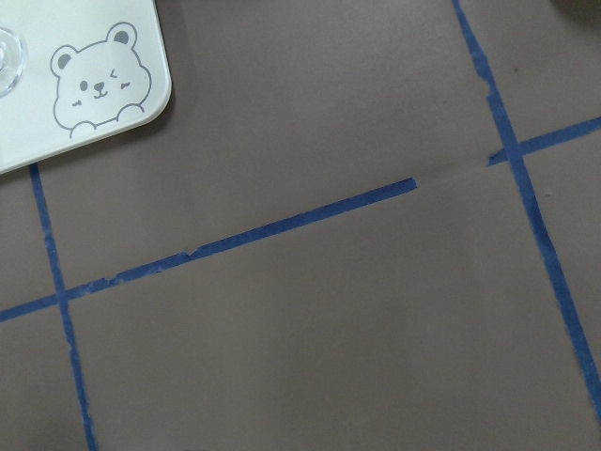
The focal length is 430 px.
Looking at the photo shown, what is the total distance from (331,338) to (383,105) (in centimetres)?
18.7

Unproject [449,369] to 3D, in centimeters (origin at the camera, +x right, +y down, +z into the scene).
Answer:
(10.8, 10.7, 31.8)

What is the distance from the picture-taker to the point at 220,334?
1.174 ft

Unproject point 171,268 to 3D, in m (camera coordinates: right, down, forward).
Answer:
(-0.111, 0.038, 0.371)

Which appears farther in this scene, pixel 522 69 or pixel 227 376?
pixel 227 376

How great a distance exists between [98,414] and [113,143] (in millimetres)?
239

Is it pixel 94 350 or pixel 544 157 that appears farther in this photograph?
pixel 94 350

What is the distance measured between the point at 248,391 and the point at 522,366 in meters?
0.207

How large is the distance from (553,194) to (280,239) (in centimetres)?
20.5

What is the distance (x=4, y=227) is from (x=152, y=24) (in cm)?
23.6

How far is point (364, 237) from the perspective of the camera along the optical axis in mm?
338

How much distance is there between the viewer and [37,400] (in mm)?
391

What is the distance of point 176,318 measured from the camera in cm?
36.7

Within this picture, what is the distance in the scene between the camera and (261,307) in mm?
352

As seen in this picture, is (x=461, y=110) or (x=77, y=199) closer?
(x=461, y=110)

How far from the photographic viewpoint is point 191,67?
0.381 m

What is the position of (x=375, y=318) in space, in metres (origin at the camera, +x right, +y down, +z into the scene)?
(0.056, 0.073, 0.332)

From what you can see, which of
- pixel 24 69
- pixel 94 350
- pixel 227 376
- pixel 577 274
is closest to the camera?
pixel 577 274

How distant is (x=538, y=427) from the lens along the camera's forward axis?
30.2 cm

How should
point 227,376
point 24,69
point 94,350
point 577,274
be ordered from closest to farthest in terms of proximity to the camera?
point 577,274
point 227,376
point 94,350
point 24,69

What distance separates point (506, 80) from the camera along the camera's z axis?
32.3 cm

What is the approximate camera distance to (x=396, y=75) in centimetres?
34.1

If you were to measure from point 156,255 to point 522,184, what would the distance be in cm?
29.7
